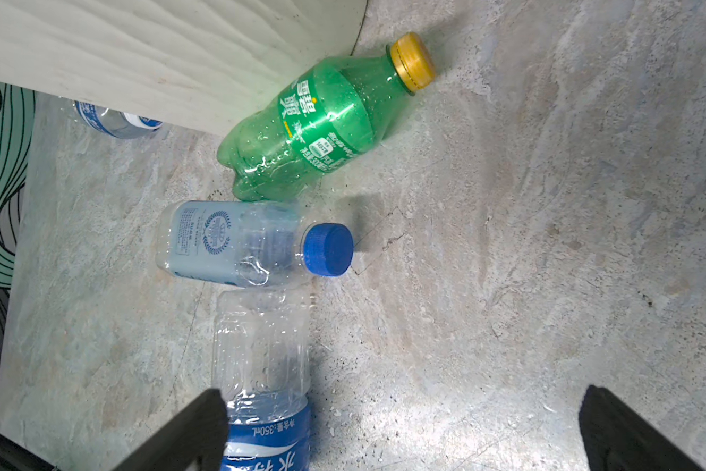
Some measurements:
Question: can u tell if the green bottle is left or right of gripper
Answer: left

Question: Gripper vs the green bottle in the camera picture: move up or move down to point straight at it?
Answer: up

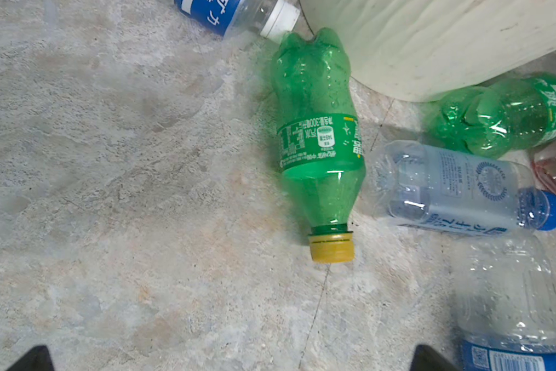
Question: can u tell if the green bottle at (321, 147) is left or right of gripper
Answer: right

